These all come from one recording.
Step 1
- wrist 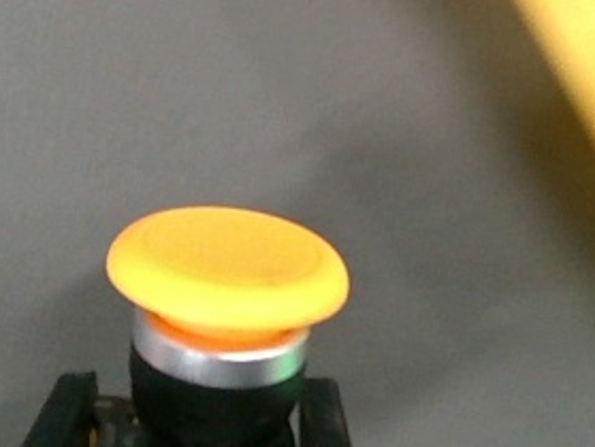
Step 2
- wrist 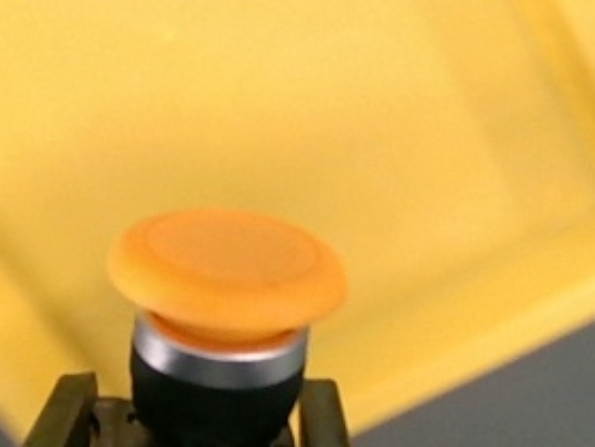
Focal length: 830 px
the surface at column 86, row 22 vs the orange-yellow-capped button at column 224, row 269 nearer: the orange-yellow-capped button at column 224, row 269
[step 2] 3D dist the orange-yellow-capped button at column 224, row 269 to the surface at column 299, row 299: 13 mm
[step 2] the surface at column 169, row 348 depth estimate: 130 mm
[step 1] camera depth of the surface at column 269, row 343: 134 mm
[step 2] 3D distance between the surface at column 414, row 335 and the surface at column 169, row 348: 209 mm
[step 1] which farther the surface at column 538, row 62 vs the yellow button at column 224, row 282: the surface at column 538, row 62
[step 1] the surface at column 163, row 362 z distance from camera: 133 mm
